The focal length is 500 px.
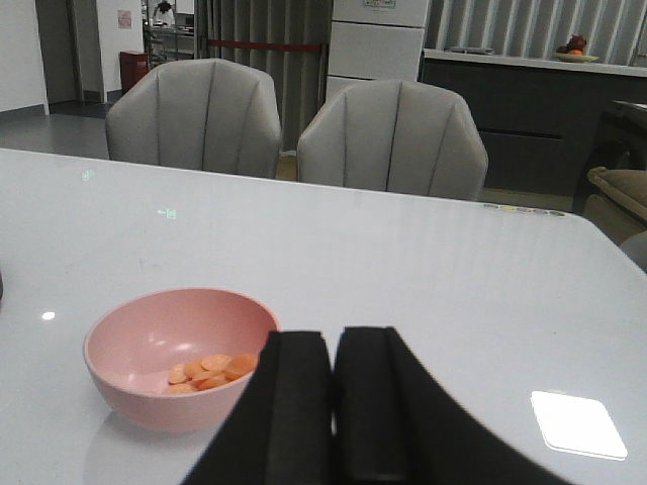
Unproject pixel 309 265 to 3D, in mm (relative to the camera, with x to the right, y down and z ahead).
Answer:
(-14, 42, 606)

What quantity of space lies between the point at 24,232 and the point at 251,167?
0.770 metres

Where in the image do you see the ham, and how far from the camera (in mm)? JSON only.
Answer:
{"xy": [212, 370], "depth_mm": 385}

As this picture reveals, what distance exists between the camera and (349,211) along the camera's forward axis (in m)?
0.796

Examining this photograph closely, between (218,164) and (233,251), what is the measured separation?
2.814 ft

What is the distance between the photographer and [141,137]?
4.564 ft

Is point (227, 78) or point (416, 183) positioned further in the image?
point (227, 78)

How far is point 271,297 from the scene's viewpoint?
0.527 meters

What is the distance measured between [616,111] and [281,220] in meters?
1.791

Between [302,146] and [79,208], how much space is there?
649 millimetres

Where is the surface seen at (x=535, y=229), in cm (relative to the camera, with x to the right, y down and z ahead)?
(33.4, -0.1, 78.1)

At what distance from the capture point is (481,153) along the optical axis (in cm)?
120.2

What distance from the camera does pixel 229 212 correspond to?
752 mm

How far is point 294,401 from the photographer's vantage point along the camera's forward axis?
9.1cm

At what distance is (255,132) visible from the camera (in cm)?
133.7

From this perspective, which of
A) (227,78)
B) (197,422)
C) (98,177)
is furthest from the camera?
(227,78)

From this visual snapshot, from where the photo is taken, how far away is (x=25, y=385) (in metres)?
0.379

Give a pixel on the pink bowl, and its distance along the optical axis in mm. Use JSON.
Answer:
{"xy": [172, 354], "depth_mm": 402}

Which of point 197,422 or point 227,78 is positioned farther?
point 227,78
